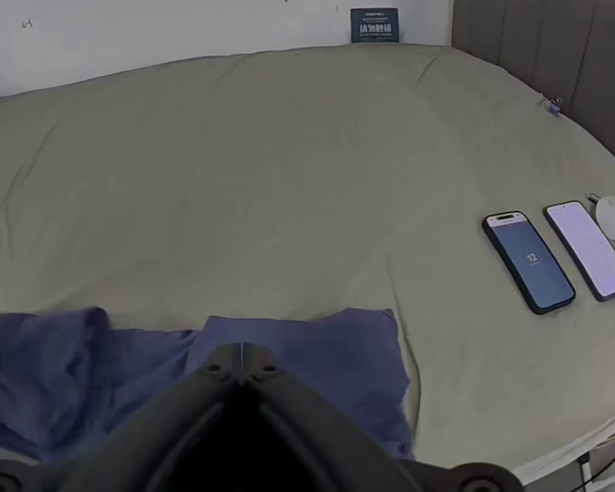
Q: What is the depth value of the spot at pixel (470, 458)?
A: 0.252m.
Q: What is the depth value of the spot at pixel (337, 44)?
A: 1.110m.
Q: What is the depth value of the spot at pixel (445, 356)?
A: 0.319m.
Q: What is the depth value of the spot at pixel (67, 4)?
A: 0.824m.
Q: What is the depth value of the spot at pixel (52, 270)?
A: 0.369m.
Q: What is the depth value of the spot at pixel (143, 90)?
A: 0.810m.
